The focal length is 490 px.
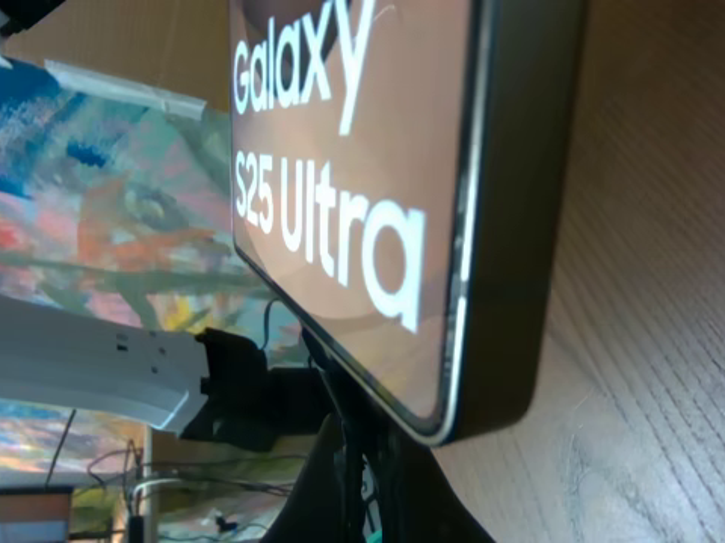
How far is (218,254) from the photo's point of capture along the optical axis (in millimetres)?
1096

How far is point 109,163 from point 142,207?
11.2cm

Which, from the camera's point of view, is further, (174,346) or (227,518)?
(227,518)

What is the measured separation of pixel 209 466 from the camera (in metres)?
1.533

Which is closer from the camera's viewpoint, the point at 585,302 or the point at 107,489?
the point at 585,302

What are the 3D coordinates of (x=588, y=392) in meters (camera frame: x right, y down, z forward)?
(0.126, 0.068, 0.275)

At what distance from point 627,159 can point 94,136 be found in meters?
0.824

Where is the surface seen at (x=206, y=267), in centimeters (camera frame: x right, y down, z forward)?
(-35.9, -0.9, 112.0)

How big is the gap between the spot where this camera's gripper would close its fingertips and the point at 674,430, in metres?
0.210

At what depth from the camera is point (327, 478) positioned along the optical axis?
0.070 metres

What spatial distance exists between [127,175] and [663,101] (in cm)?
86.4

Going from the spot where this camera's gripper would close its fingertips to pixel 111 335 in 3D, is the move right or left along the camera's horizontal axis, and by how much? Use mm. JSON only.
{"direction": "left", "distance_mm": 175}

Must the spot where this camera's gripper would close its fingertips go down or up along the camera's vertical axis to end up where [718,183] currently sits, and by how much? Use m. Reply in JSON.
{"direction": "up", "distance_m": 0.076}

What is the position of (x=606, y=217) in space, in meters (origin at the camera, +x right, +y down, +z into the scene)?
(0.137, -0.030, 0.277)

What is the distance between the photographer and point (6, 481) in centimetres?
165.8

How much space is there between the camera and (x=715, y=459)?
0.219 m

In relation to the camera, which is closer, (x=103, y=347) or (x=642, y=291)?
(x=642, y=291)

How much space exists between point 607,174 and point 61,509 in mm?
1649

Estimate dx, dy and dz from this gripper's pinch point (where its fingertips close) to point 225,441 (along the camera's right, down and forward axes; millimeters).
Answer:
(-109, 103, 300)

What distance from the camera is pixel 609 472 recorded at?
259mm

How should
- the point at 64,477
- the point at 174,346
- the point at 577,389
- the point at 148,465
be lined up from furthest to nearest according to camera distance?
the point at 64,477 → the point at 148,465 → the point at 174,346 → the point at 577,389

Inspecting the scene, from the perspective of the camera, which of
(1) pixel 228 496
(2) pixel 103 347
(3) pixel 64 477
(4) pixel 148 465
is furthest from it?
(1) pixel 228 496

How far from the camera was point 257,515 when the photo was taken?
2.430 metres

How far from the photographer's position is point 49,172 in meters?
0.840

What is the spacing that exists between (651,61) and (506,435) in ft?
0.774

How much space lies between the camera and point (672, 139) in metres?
0.250

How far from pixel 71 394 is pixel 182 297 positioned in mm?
892
